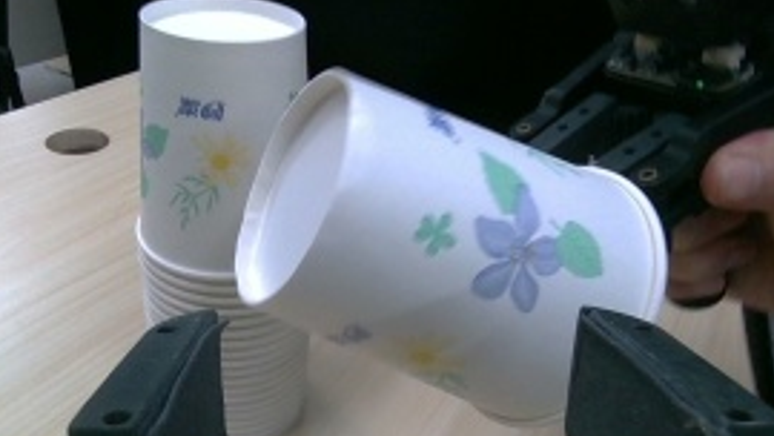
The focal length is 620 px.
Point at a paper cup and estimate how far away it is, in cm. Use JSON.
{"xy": [434, 242], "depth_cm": 13.3}
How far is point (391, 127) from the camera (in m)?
0.13
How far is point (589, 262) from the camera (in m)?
0.14
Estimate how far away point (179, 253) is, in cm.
22.3
